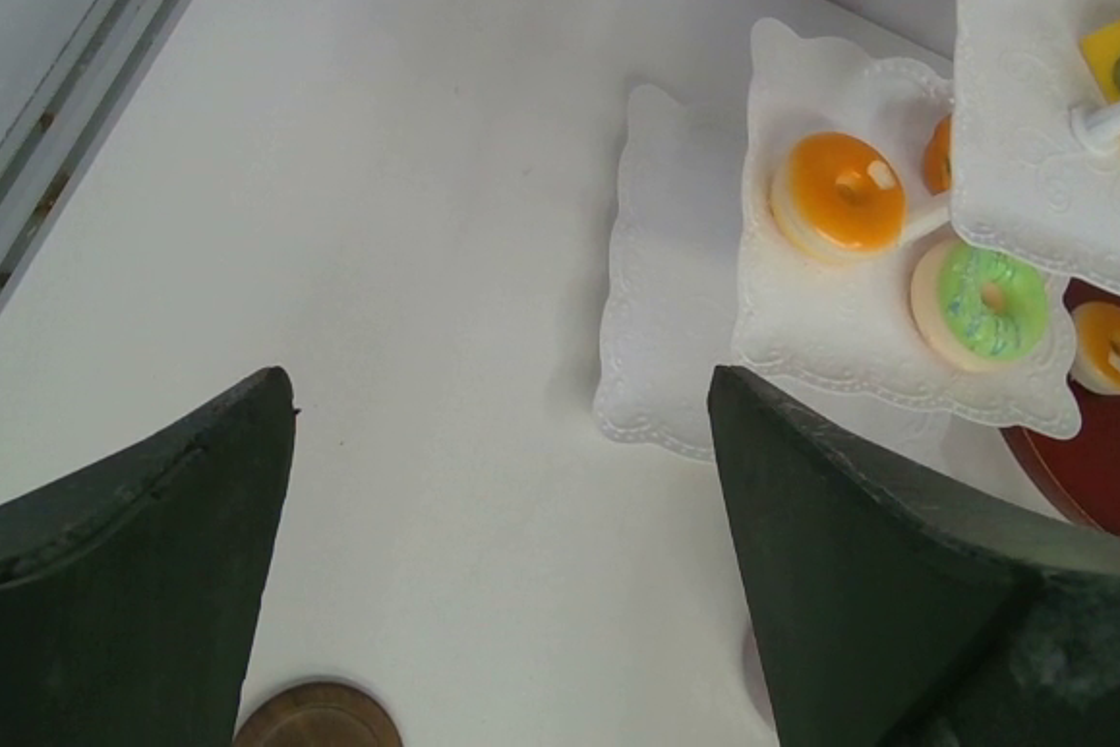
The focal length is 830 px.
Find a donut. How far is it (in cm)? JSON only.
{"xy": [975, 291], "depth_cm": 40.6}
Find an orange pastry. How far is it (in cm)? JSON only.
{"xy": [1113, 370], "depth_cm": 57.2}
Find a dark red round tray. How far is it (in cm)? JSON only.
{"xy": [1107, 471], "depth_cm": 58.0}
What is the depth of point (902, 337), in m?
0.419
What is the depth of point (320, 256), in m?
0.495
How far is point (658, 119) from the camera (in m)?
0.579
